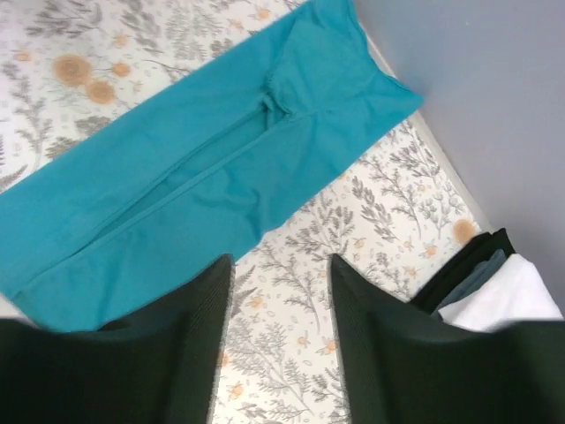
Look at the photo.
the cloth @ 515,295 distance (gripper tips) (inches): 17.0
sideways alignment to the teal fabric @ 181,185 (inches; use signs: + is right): -4.9
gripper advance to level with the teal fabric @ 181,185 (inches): 8.6
